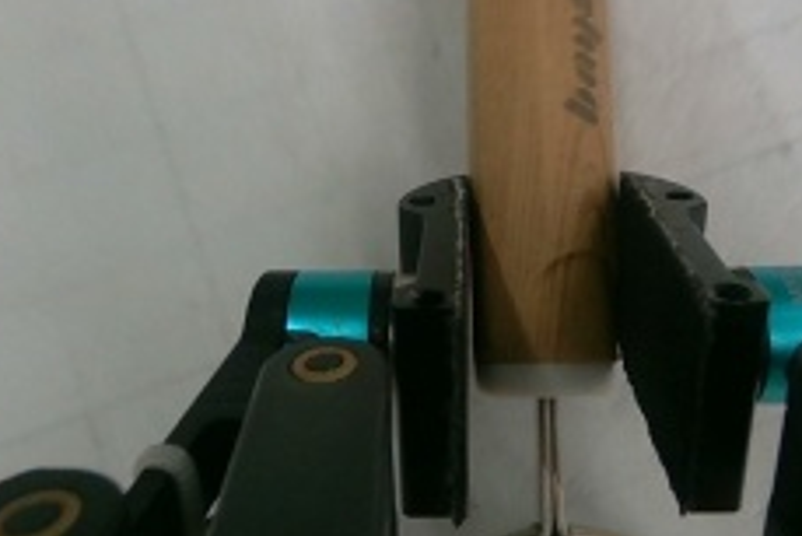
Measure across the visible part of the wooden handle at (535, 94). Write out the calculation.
Real size ≈ 1.7 cm
Opposite edges: (471, 94), (611, 94)
Size in pixels = 611 - 471 = 140 px
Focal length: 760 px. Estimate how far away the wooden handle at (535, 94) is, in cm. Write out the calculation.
Depth = focal length · real size / size in pixels = 760 · 1.7 / 140 = 9.2 cm
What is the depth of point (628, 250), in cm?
9.1
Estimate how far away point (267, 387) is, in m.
0.064
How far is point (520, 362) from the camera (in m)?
0.092
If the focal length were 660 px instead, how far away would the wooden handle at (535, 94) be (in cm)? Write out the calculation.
Depth = focal length · real size / size in pixels = 660 · 1.7 / 140 = 8.0 cm
